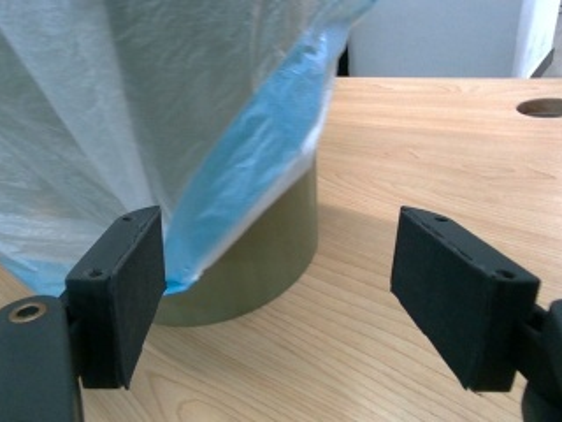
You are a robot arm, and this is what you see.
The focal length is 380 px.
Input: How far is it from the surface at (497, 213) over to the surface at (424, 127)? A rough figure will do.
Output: A straight line from the surface at (497, 213) to the surface at (424, 127) would be 16 centimetres long.
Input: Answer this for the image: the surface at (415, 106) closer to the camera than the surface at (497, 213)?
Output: no
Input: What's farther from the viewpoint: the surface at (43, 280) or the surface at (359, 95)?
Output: In this photo, of the surface at (43, 280) and the surface at (359, 95), the more distant one is the surface at (359, 95).
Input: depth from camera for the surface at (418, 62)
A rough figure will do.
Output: From where the picture was taken, the surface at (418, 62) is about 178 centimetres away.
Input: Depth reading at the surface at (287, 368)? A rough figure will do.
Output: The surface at (287, 368) has a depth from the camera of 20 centimetres.
